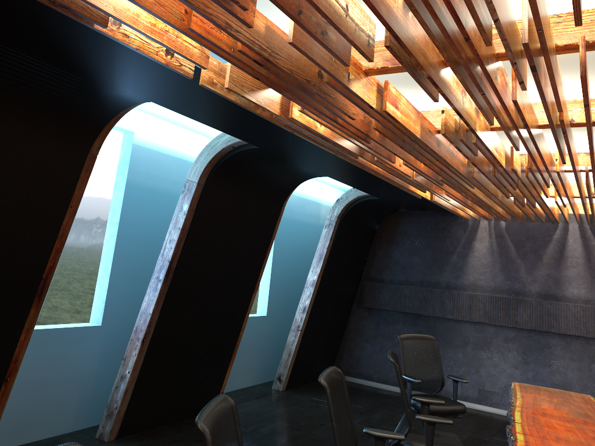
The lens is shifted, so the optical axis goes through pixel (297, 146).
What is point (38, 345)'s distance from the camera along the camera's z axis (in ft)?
16.5

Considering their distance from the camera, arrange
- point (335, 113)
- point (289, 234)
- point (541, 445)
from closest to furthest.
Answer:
point (335, 113) < point (541, 445) < point (289, 234)

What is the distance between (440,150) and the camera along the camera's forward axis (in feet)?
14.0

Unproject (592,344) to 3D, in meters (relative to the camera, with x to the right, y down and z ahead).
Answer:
(4.26, 2.87, 7.37)

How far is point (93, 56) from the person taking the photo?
313 cm

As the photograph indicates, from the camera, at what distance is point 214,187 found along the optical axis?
5542 millimetres

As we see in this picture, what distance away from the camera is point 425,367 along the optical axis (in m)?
6.07

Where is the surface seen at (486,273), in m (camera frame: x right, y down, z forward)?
(3.08, 2.07, 8.33)

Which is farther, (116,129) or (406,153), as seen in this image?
(116,129)

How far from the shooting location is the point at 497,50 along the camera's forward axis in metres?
2.68

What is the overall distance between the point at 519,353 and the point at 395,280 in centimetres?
221

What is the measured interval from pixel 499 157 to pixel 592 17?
6.36 feet

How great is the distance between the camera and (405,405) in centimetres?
424

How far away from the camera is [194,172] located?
213 inches

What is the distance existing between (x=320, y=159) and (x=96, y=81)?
258cm

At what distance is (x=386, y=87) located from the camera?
325 centimetres

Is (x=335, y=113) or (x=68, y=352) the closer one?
(x=335, y=113)

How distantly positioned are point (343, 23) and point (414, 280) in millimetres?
7488

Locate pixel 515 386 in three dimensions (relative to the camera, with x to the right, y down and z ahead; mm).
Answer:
(2458, 2704, 5741)

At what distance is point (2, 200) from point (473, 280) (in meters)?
7.12

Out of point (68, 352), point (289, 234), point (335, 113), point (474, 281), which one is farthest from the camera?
point (289, 234)

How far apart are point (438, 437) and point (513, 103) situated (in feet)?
10.4
